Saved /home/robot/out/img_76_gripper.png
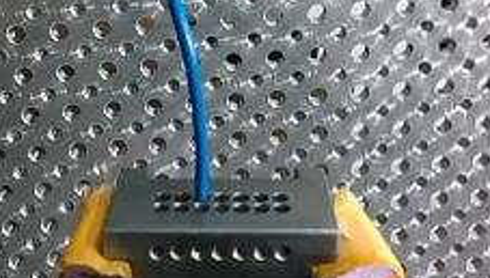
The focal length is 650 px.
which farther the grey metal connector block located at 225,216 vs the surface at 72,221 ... the surface at 72,221
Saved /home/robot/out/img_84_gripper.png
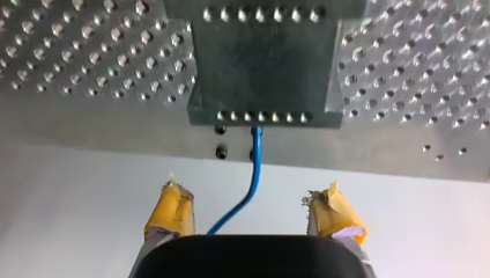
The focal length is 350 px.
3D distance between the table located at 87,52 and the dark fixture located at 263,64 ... 20 centimetres
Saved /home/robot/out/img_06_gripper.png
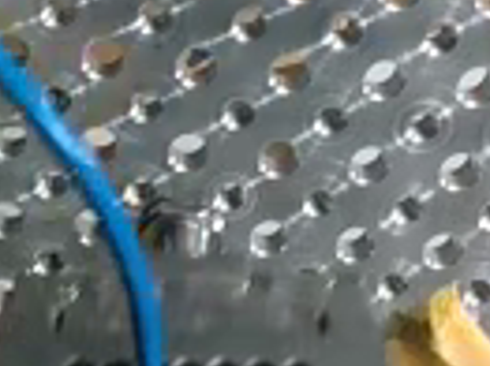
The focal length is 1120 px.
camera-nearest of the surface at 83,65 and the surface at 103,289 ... the surface at 103,289
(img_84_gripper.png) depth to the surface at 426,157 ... 30 centimetres
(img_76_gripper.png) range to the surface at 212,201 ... 12 centimetres
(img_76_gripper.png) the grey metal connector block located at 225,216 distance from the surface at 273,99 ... 20 centimetres
